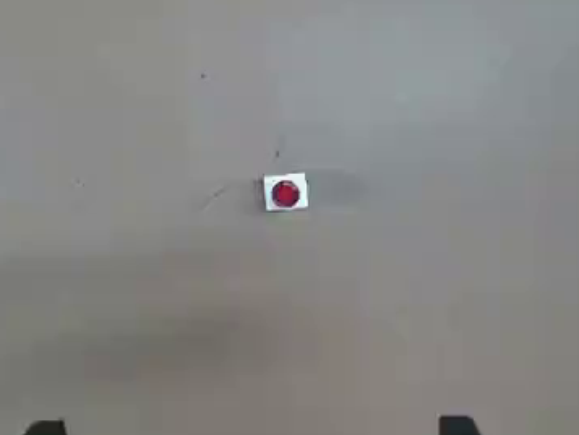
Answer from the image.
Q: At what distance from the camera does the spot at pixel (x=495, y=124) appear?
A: Around 59.1 centimeters.
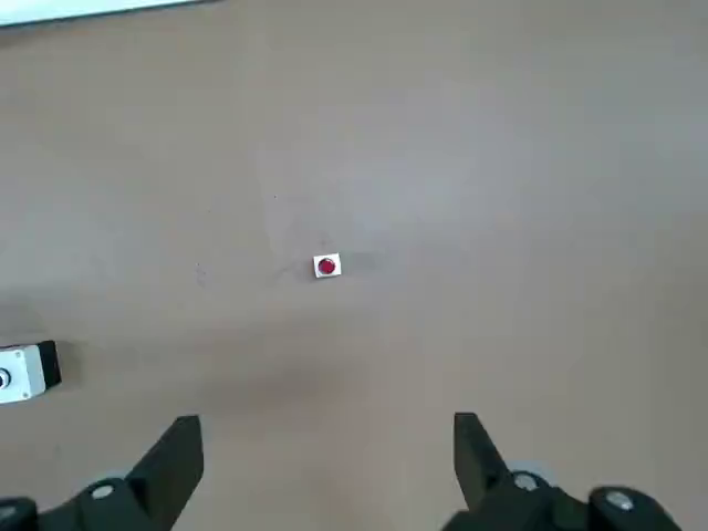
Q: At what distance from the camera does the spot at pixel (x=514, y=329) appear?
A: Around 68.1 centimeters.
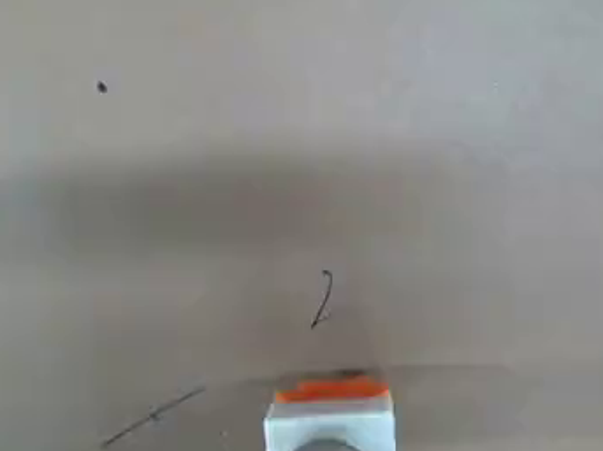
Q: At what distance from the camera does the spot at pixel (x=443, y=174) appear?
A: Around 22.2 centimeters.
